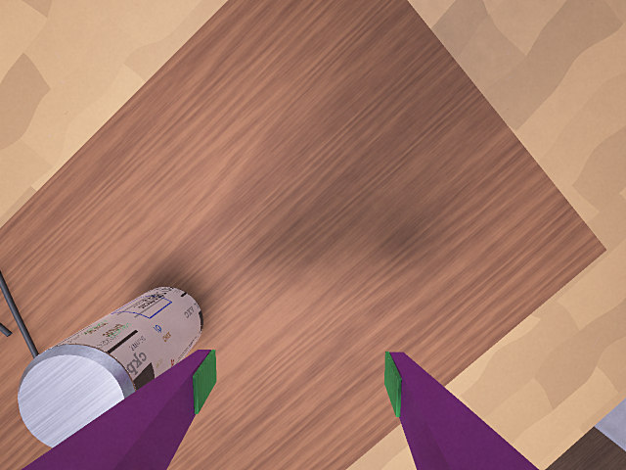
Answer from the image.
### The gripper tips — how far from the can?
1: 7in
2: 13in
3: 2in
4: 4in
4

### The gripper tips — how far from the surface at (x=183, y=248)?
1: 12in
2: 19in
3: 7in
3

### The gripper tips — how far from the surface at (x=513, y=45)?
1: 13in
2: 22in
1

